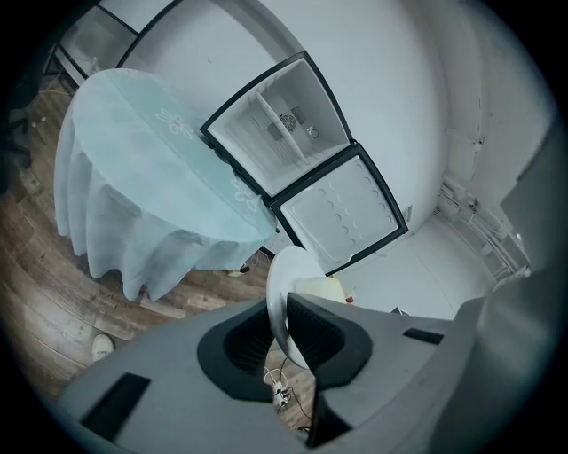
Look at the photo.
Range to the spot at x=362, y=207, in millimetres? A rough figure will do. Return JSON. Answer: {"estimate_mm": 469}
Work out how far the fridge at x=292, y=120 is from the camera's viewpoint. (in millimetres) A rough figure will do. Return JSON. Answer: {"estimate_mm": 536}
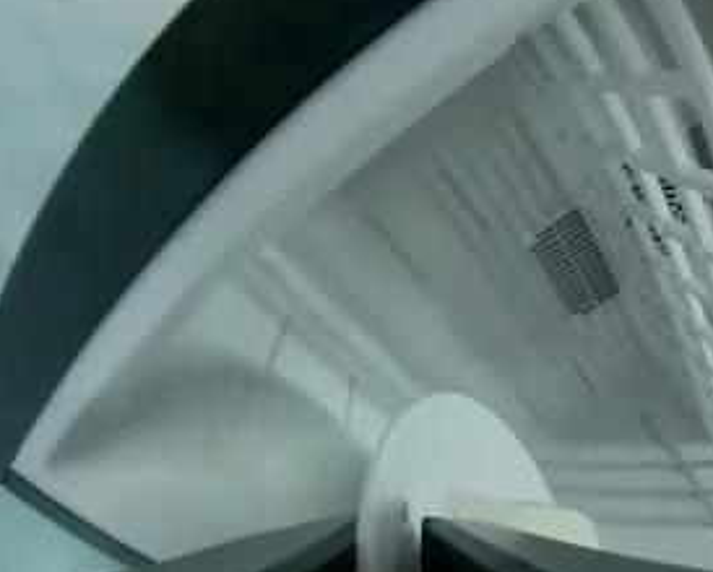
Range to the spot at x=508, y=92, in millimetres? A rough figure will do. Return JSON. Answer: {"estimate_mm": 223}
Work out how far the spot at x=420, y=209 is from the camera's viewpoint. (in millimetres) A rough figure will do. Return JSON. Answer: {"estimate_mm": 263}
